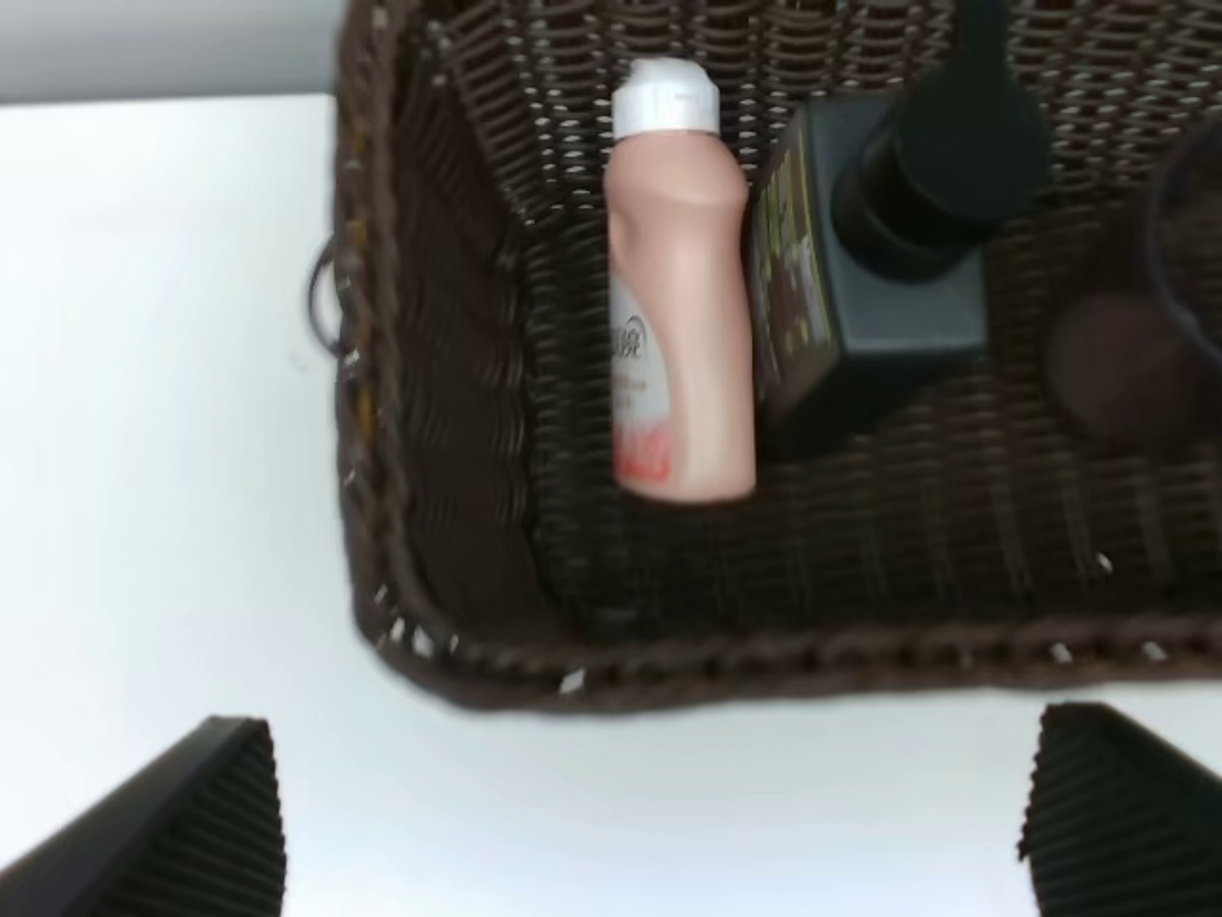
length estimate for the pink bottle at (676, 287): 4.3 in.
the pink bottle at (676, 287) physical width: 1.3 in.
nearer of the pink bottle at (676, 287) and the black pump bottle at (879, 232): The black pump bottle.
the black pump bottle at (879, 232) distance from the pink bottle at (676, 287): 2.5 in.
